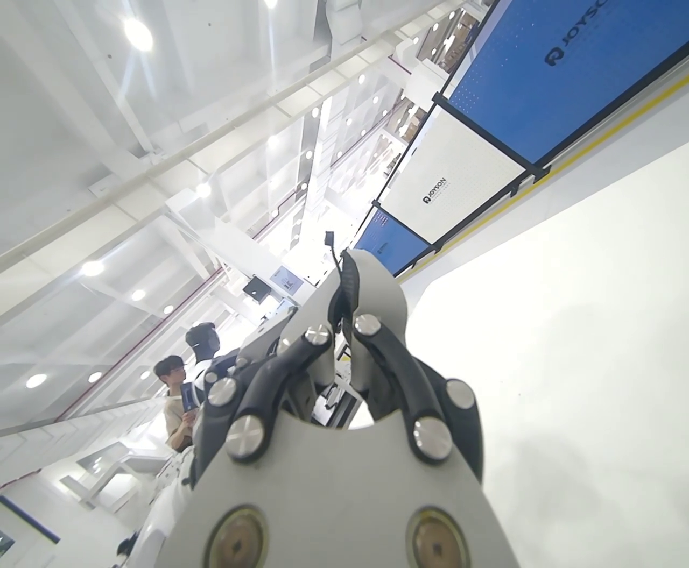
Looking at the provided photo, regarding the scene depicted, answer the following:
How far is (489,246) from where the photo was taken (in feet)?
6.696

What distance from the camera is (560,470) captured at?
181 millimetres

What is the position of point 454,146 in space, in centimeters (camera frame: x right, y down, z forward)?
(98.6, -117.0, 225.0)

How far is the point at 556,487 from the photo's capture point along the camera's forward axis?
176 millimetres

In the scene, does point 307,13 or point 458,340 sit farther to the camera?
point 307,13

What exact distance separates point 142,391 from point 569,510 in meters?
10.606

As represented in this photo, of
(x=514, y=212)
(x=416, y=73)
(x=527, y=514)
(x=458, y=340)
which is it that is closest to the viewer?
(x=527, y=514)

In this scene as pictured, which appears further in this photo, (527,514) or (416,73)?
(416,73)

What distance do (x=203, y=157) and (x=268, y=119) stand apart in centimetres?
208.6

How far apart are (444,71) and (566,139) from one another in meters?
9.680

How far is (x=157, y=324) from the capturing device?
7438 millimetres

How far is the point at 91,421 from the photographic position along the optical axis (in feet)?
20.307

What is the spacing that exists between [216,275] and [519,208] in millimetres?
8186

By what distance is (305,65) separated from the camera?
7274 mm

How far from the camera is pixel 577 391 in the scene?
0.205m

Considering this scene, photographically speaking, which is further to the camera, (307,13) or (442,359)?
(307,13)

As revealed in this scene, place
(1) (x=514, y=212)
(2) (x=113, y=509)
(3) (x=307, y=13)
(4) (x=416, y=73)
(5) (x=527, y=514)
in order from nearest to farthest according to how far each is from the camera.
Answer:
(5) (x=527, y=514)
(1) (x=514, y=212)
(2) (x=113, y=509)
(3) (x=307, y=13)
(4) (x=416, y=73)

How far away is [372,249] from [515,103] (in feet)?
7.900

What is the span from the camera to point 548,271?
12.71 inches

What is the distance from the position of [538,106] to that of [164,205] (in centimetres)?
644.0

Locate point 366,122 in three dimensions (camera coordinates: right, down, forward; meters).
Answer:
(0.715, -5.747, 9.240)

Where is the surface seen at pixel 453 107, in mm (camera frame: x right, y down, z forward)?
(887, -1397, 2047)

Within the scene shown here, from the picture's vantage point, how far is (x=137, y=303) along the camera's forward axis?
6.428 meters
